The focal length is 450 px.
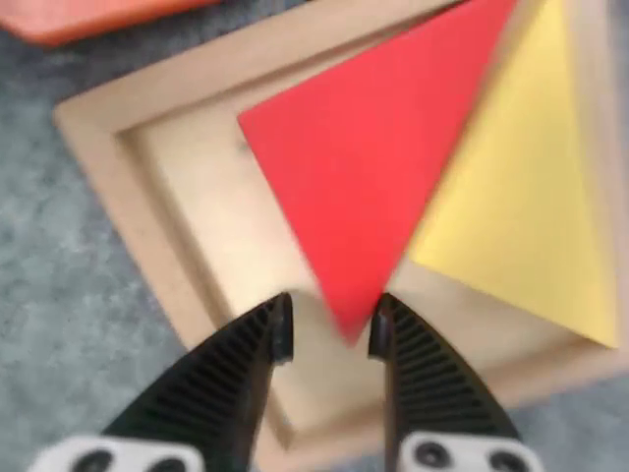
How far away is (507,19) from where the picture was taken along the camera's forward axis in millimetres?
108

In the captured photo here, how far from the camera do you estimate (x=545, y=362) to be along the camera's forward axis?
5.78 inches

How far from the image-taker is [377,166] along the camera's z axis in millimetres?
116

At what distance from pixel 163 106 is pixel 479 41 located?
77 mm

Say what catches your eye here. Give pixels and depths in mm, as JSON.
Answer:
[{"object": "yellow triangle", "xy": [521, 217], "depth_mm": 125}, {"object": "red triangle", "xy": [364, 158], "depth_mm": 114}]

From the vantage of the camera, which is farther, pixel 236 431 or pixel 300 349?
pixel 300 349

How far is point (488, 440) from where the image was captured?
75 mm

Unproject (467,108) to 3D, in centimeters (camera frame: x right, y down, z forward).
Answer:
(4.0, -3.1, 11.5)

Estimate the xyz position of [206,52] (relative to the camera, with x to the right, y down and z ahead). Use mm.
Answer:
(-23, -40, 101)

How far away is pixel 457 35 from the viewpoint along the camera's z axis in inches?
4.20

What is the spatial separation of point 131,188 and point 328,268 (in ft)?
0.18

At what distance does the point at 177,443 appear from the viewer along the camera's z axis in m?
0.08

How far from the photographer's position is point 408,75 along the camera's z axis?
10.8cm

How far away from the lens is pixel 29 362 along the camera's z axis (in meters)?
0.13

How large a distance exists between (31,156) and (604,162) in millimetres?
147

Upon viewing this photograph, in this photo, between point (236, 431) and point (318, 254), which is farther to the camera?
point (318, 254)

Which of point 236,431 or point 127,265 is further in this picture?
point 127,265

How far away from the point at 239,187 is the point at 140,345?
0.06 m
